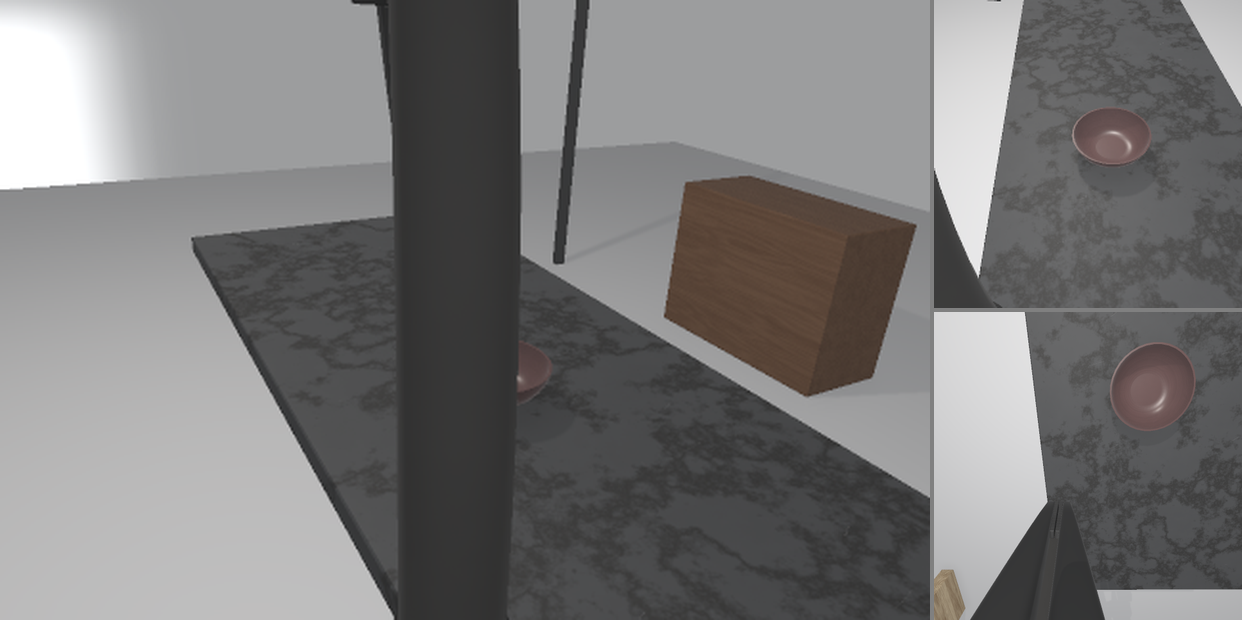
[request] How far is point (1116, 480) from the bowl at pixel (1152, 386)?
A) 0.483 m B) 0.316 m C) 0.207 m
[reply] C) 0.207 m
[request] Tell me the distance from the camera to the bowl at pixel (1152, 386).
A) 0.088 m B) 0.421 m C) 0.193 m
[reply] B) 0.421 m
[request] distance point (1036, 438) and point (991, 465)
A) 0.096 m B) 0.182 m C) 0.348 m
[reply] C) 0.348 m
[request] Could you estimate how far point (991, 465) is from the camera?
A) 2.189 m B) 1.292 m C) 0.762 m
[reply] B) 1.292 m
